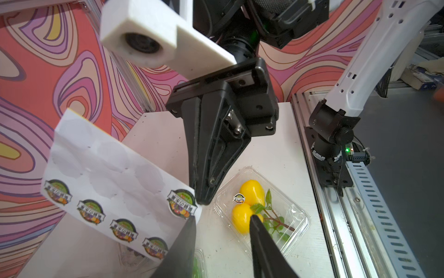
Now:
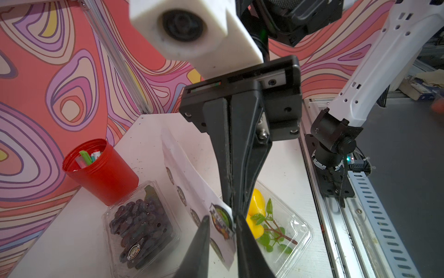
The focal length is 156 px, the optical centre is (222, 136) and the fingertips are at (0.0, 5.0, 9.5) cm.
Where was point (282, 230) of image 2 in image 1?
[282, 219]
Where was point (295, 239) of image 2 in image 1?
[293, 226]
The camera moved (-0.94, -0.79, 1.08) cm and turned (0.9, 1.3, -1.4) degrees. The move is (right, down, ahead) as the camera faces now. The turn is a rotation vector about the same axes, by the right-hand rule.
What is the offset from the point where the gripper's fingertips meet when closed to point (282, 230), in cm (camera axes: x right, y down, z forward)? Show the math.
Match in image 1: (282, 219)
Lens distortion: small
Corrected for the turn = (282, 219) rotated by (-0.9, -1.3, 1.4) degrees = (276, 223)
Parallax in y = 223 − 230 = -7 px, too small to triangulate
Depth by eye ≈ 30.2 cm
Right of the camera ≈ 11.6 cm
Down from the camera ≈ 17.1 cm
Offset = (right, down, depth) − fingertips = (11.6, 17.1, 30.2) − (0.0, 5.0, 9.5) = (11.6, 12.1, 20.7) cm
Is that point where the fingertips would close? no
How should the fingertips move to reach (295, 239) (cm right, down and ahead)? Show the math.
Match in image 1: (293, 226)
Lens distortion: small
Corrected for the turn = (293, 226) rotated by (-0.9, -1.3, 1.4) degrees = (287, 230)
Parallax in y = 230 − 239 = -9 px, too small to triangulate
Depth by eye ≈ 28.1 cm
Right of the camera ≈ 13.2 cm
Down from the camera ≈ 17.5 cm
Offset = (right, down, depth) − fingertips = (13.2, 17.5, 28.1) − (0.0, 5.0, 9.5) = (13.2, 12.5, 18.6) cm
Is that point where the fingertips would close? no
